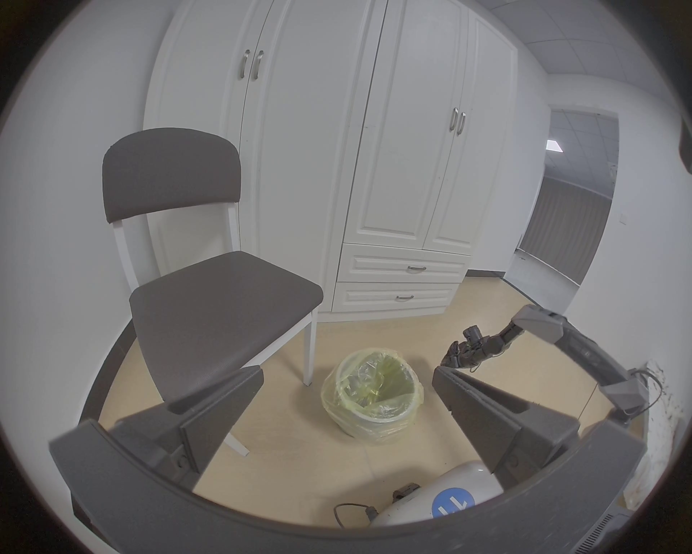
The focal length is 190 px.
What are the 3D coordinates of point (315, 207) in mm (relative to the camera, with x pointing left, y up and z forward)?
(107, 256, 648)

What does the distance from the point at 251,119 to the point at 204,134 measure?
17.2 centimetres

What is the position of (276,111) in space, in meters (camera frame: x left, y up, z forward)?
(0.214, 0.523, 0.448)

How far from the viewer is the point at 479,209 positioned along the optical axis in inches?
31.96

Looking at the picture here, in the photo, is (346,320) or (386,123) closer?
(386,123)

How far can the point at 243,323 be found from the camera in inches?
12.01

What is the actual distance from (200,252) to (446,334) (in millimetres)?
1308

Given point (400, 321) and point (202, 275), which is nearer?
point (202, 275)

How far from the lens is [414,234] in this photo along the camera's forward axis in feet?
2.64

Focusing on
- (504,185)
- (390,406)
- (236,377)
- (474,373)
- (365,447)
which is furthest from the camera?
(504,185)

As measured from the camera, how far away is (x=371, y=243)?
77.6 cm

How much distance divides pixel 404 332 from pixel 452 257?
487 millimetres

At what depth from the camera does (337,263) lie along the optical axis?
791 mm

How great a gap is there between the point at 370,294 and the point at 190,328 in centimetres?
77.2

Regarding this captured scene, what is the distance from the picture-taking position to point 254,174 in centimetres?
53.6

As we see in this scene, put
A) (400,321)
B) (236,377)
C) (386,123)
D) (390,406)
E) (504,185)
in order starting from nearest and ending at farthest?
(236,377) < (390,406) < (386,123) < (400,321) < (504,185)

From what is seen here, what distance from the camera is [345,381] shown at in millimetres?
450

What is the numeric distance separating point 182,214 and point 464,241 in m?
1.29

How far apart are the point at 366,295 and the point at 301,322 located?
53.4 cm

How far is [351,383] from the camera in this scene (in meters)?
0.47

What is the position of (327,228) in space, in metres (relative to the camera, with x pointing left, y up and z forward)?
(0.067, 0.189, 0.700)

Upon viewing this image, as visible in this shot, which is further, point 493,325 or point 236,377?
point 493,325

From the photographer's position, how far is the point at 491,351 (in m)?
0.46
